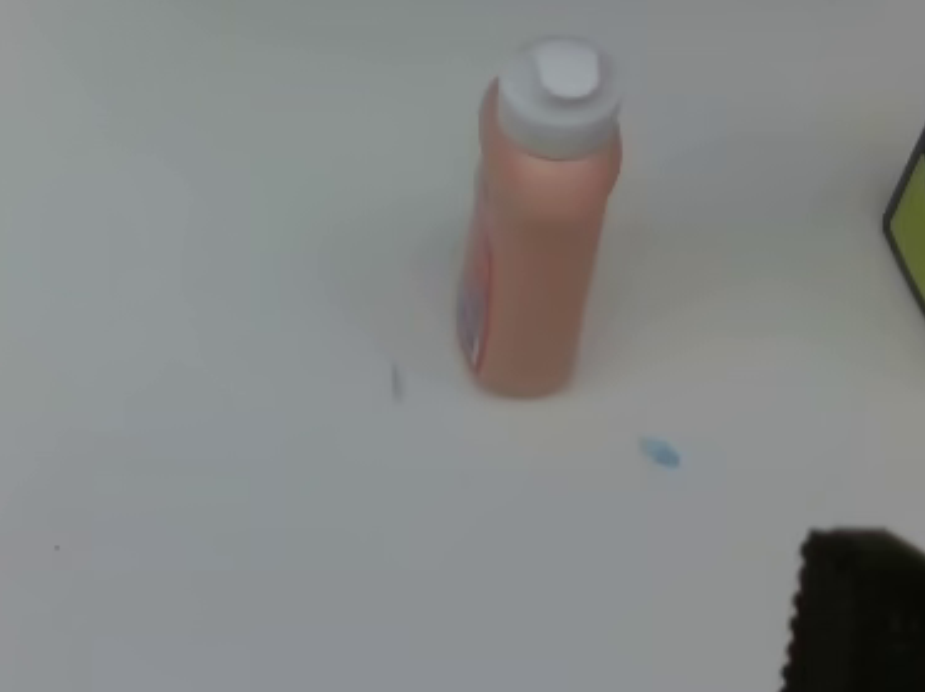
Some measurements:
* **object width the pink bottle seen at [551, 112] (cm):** 3.1
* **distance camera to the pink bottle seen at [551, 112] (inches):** 13.4
